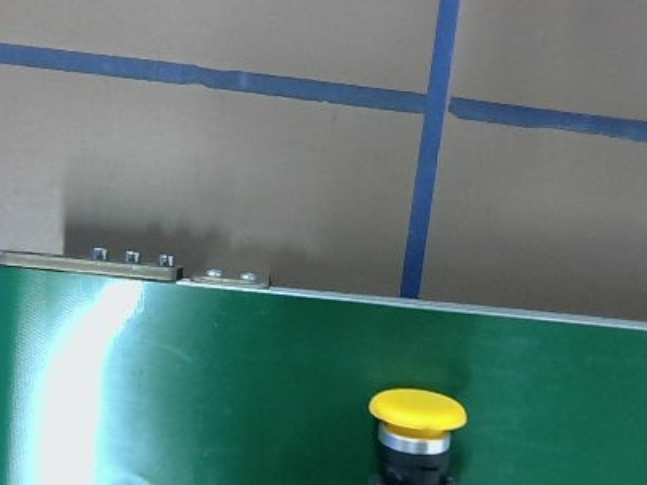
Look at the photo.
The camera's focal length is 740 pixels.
### Measured from the camera, is the spot at pixel (556, 192) farther than the spot at pixel (125, 397)? Return a boolean.
True

### Measured from the camera, is the spot at pixel (609, 346) farther than the spot at pixel (173, 60)? Return a boolean.
False

### Measured from the camera, is the spot at pixel (77, 423) farther than the spot at pixel (215, 146)? Return a boolean.
False

### What's the depth of the spot at pixel (431, 96) in this frame?
384 millimeters.

### Can you estimate how far the spot at pixel (125, 397) is from the spot at pixel (609, 346)?
210 millimeters.

